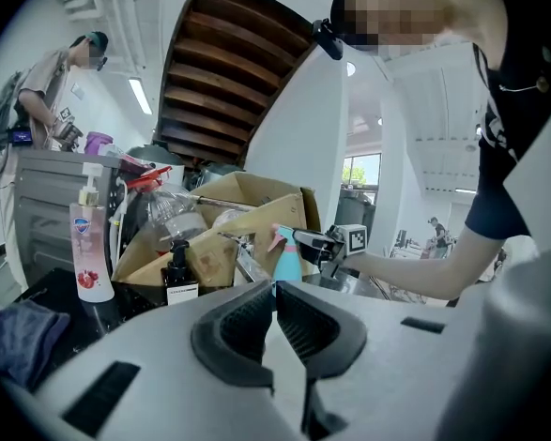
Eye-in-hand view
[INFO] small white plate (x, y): Not in this picture
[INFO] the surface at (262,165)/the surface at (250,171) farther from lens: surface at (250,171)
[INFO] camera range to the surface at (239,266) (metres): 0.306
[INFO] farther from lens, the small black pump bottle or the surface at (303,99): surface at (303,99)
